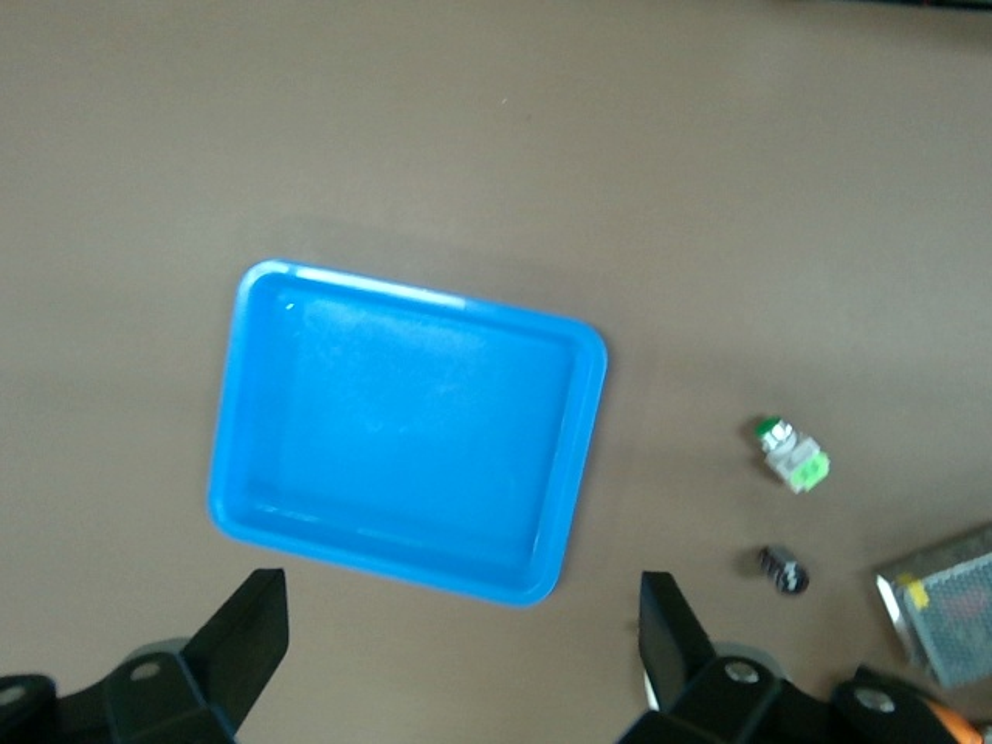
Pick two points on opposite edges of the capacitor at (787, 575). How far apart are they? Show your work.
Real size ≈ 4.7 cm
Opposite edges: (765, 548), (801, 592)
Size in pixels = √((801 - 765)² + (592 - 548)²) = 57 px
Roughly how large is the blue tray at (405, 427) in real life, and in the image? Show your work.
Real size ≈ 33.2 cm
Opposite edges: (223, 394), (581, 470)
Size in pixels = √((581 - 223)² + (470 - 394)²) = 366 px
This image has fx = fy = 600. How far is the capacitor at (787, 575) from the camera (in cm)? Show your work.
Distance from the camera = focal length × real size / size in pixels = 600 × 4.7 / 57 = 49.5 cm
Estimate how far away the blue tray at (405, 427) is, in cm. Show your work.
Distance from the camera = focal length × real size / size in pixels = 600 × 33.2 / 366 = 54.4 cm
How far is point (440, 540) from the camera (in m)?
0.573
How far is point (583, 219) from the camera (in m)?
0.532
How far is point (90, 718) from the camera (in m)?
0.100
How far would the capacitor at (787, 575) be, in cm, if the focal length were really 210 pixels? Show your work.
Distance from the camera = focal length × real size / size in pixels = 210 × 4.7 / 57 = 17.3 cm
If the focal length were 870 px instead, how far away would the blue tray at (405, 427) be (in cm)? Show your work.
Distance from the camera = focal length × real size / size in pixels = 870 × 33.2 / 366 = 78.9 cm
